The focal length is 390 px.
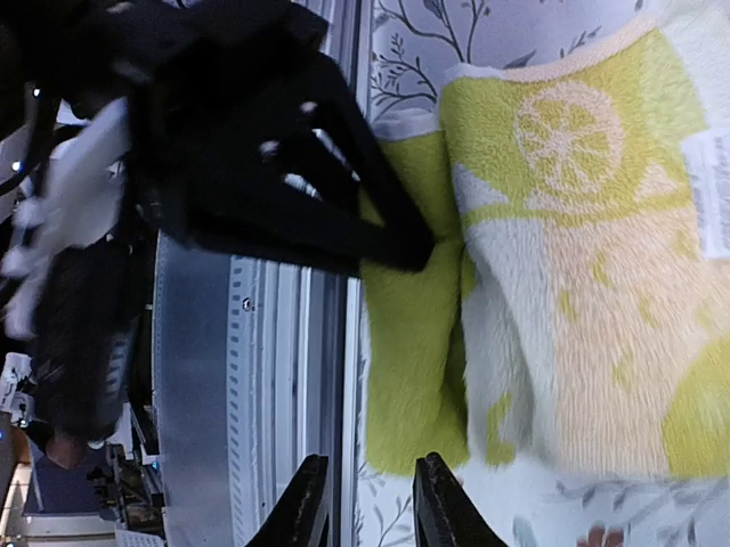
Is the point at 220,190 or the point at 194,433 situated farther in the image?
the point at 194,433

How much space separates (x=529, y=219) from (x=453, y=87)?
5.2cm

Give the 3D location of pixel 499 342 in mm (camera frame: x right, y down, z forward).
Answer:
(40, 22, 112)

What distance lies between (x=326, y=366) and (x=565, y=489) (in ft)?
0.504

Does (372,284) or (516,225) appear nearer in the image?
(516,225)

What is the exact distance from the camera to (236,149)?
0.095m

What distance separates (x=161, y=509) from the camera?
0.599 meters

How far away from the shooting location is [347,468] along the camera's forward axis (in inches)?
8.27

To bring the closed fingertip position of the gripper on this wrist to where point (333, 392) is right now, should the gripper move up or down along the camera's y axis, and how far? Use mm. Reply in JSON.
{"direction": "down", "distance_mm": 21}

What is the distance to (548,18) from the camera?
0.384 ft

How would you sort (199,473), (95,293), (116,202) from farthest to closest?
(199,473) > (116,202) > (95,293)

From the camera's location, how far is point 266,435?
0.252 meters

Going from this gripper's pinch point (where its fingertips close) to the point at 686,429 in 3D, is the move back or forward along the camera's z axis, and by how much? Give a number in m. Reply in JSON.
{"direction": "back", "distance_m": 0.024}

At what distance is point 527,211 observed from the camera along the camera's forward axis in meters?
0.108

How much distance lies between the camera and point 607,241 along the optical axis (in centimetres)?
9.3

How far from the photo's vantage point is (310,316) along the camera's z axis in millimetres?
223

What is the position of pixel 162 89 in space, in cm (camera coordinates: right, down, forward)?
(-5.0, -4.4, 7.8)

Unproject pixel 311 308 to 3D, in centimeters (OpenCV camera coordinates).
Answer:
(-3.2, 2.2, 22.3)

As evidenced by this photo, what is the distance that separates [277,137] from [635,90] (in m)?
0.108

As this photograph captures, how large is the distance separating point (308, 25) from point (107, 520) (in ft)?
13.949

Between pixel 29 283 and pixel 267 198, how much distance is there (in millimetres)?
68

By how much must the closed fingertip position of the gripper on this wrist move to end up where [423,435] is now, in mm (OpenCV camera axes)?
(17, 1, 24)

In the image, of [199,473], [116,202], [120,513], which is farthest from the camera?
[120,513]

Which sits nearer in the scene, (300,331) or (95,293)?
(95,293)

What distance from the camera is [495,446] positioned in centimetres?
11.0

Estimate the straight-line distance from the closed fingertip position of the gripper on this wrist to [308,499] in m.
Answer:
0.025

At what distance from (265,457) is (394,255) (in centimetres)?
20.5
